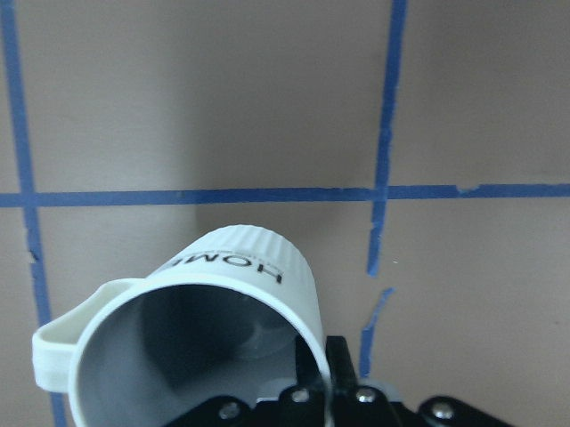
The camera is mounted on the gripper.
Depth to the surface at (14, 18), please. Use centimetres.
Approx. 23.0 centimetres
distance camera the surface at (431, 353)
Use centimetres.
Approx. 30.6 centimetres
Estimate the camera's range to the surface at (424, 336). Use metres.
Approx. 0.301 metres
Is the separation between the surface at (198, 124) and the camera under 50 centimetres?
Yep
